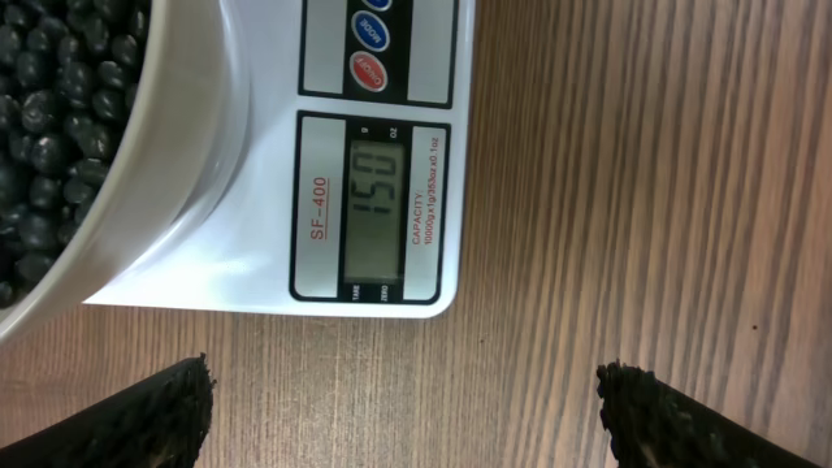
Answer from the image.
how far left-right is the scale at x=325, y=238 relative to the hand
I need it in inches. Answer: Maybe 1.3 in left.
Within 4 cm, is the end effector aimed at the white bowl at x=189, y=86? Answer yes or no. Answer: No.
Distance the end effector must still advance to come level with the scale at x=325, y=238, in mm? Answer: Roughly 66 mm ahead of the tips.
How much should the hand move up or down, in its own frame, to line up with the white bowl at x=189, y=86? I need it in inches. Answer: It's 2.5 in up.
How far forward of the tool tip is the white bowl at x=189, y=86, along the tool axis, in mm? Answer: About 15 mm, forward only.
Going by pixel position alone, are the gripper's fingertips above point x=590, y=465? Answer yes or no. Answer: Yes.
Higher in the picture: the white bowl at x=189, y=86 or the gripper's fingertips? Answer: The white bowl at x=189, y=86 is higher in the picture.
